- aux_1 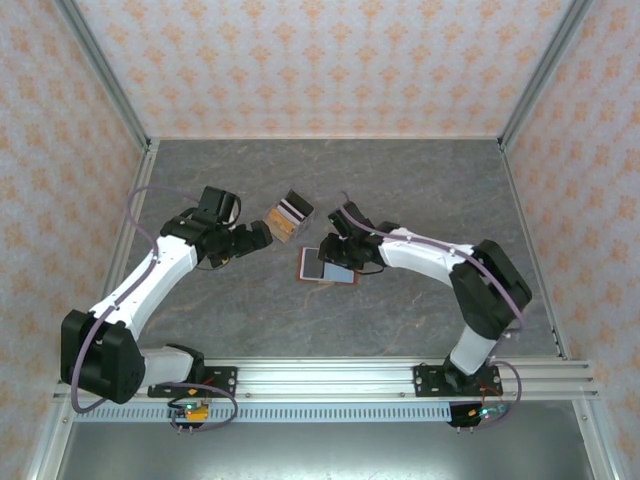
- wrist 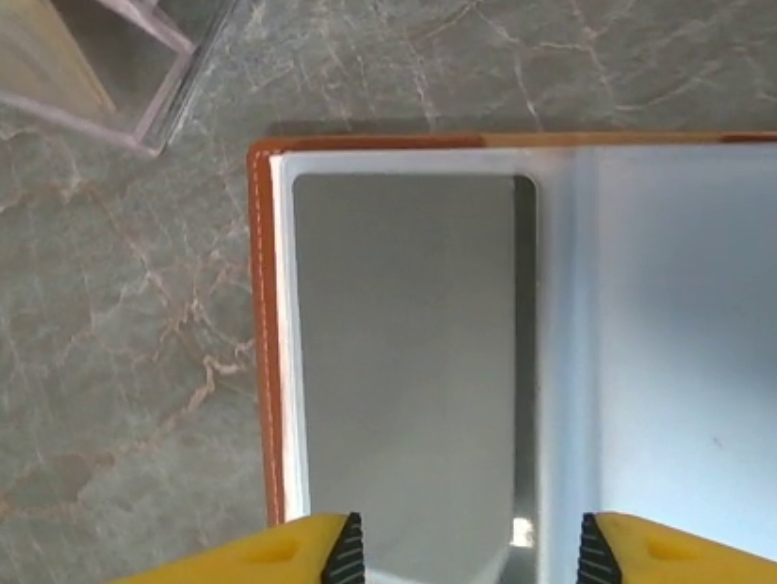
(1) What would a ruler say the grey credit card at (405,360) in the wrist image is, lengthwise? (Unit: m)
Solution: 0.085 metres
